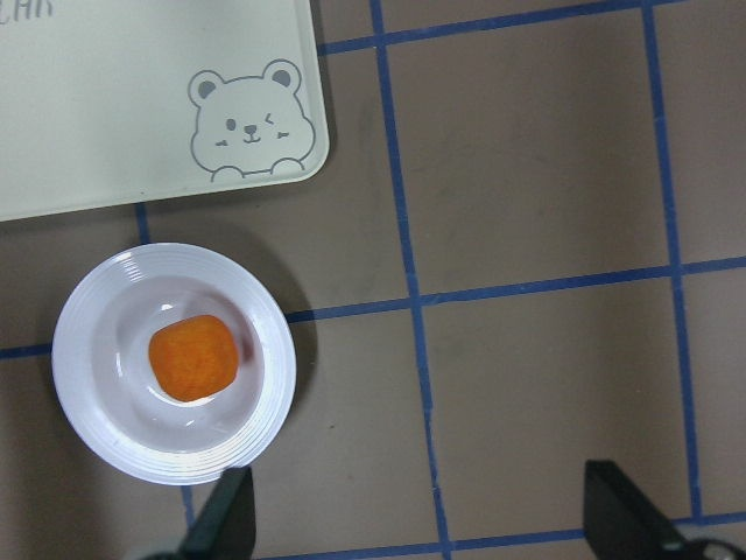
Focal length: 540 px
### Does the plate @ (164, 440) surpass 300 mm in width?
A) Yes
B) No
B

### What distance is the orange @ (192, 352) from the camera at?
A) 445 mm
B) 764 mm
A

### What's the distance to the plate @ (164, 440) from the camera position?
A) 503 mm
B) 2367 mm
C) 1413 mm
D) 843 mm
A

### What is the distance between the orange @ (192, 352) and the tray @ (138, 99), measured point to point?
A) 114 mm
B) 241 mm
B

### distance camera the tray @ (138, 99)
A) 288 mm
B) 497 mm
B

